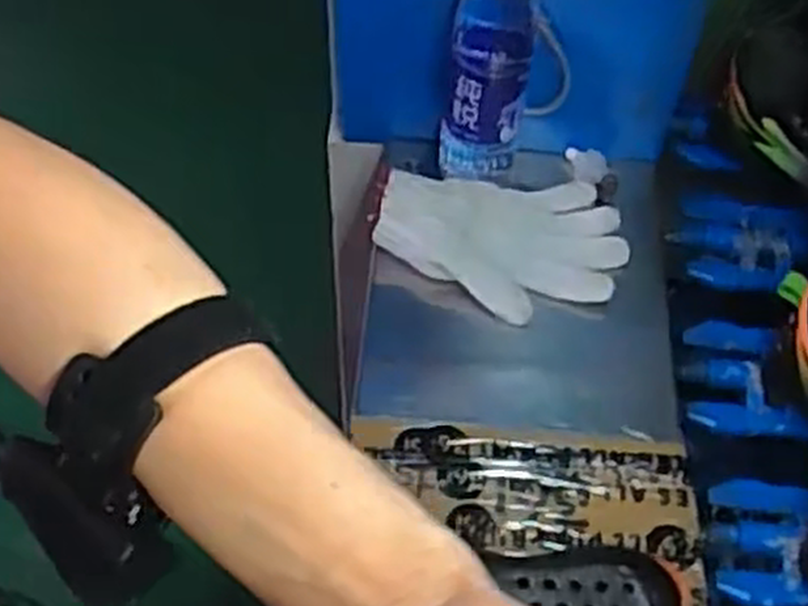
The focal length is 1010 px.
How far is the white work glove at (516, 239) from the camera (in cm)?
79.2
